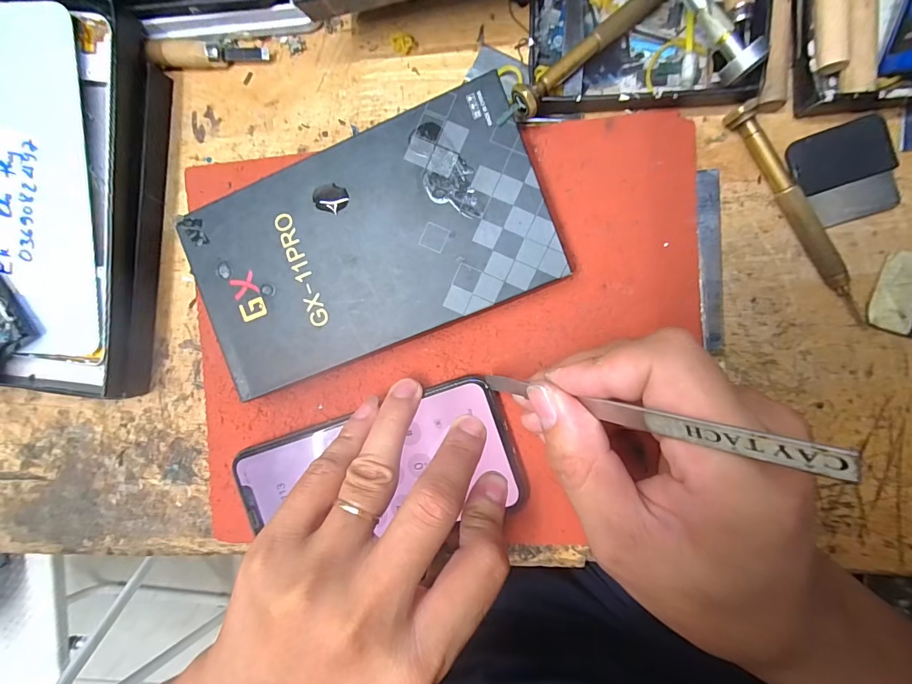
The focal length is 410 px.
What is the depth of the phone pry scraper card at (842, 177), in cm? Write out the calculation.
Edge pixels: (795, 181), (893, 146)
Physical size across the view ≈ 4.6 cm
Size in pixels = √((893 − 795)² + (181 − 146)²) = 104 px
Distance = focal length × physical size / size in pixels = 410 × 4.6 / 104 = 18.1 cm
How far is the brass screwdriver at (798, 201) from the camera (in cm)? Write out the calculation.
Edge pixels: (740, 107), (858, 324)
Physical size across the view ≈ 11.0 cm
Size in pixels = √((858 − 740)² + (324 − 107)²) = 247 px
Distance = focal length × physical size / size in pixels = 410 × 11.0 / 247 = 18.3 cm
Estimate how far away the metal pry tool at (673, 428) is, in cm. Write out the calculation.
Edge pixels: (488, 388), (861, 470)
Physical size across the view ≈ 13.3 cm
Size in pixels = √((861 − 488)² + (470 − 388)²) = 382 px
Distance = focal length × physical size / size in pixels = 410 × 13.3 / 382 = 14.3 cm
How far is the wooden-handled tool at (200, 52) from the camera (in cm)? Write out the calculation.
Edge pixels: (146, 54), (271, 54)
Physical size across the view ≈ 6.4 cm
Size in pixels = 271 − 146 = 125 px
Distance = focal length × physical size / size in pixels = 410 × 6.4 / 125 = 21.0 cm
